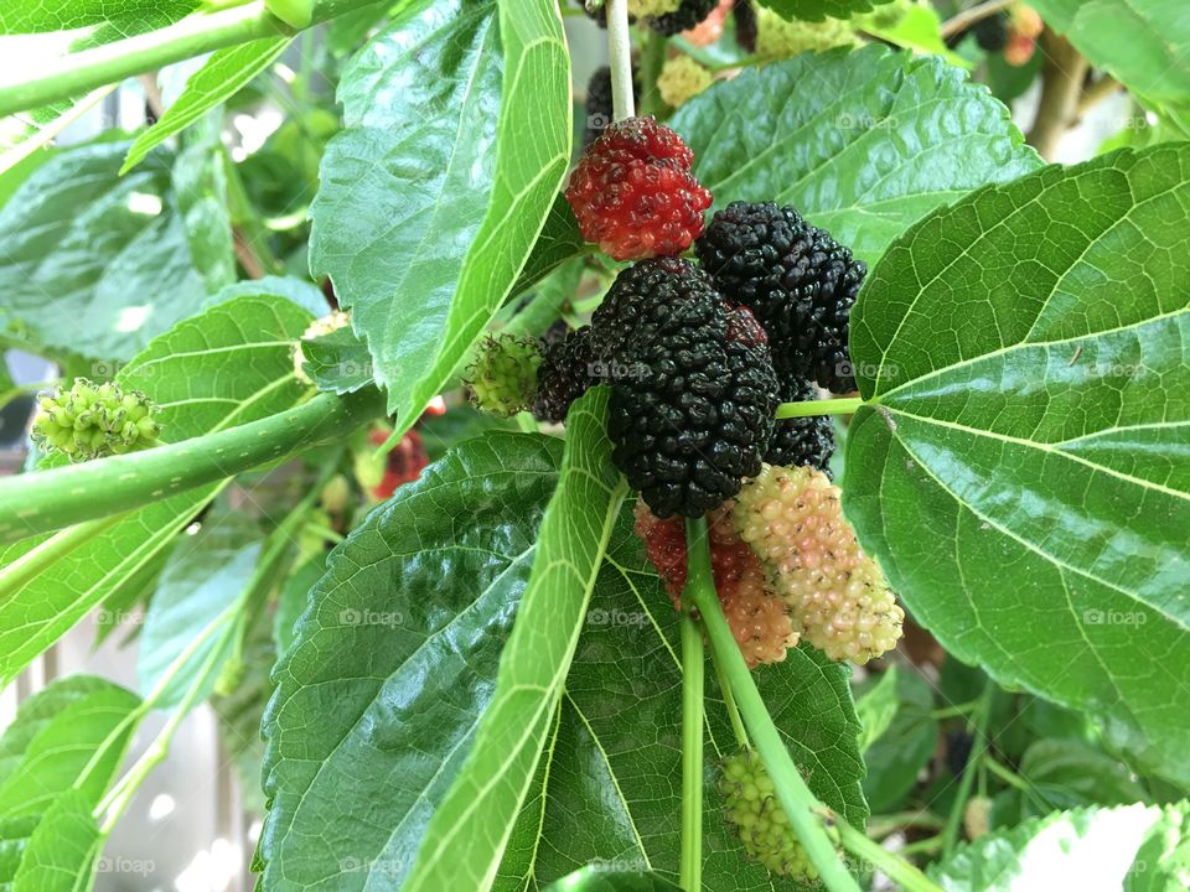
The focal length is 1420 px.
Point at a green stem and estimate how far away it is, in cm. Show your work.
Pixel: (969, 768)
Endpoints: (945, 856), (991, 679)
Apparent size = √((991 - 945)² + (856 - 679)²) = 183 px
Real size ≈ 3.6 cm
Depth = focal length · real size / apparent size = 1420 · 3.6 / 183 = 27.9 cm
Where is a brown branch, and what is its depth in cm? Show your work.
Pixel: (1056, 93)
Endpoints: (1046, 160), (1065, 39)
Apparent size = √((1065 - 1046)² + (160 - 39)²) = 122 px
Real size ≈ 2.5 cm
Depth = focal length · real size / apparent size = 1420 · 2.5 / 122 = 29.1 cm
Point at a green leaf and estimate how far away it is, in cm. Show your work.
Pixel: (853, 140)
Endpoints: (674, 128), (1034, 153)
Apparent size = √((1034 - 674)² + (153 - 128)²) = 361 px
Real size ≈ 4.4 cm
Depth = focal length · real size / apparent size = 1420 · 4.4 / 361 = 17.3 cm
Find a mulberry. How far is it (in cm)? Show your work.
Pixel: (692, 411)
Endpoints: (667, 515), (719, 302)
Apparent size = √((719 - 667)² + (515 - 302)²) = 219 px
Real size ≈ 2.2 cm
Depth = focal length · real size / apparent size = 1420 · 2.2 / 219 = 14.3 cm
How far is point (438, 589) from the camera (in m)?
0.15
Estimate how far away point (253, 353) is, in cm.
18.8
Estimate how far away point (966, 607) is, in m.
0.14
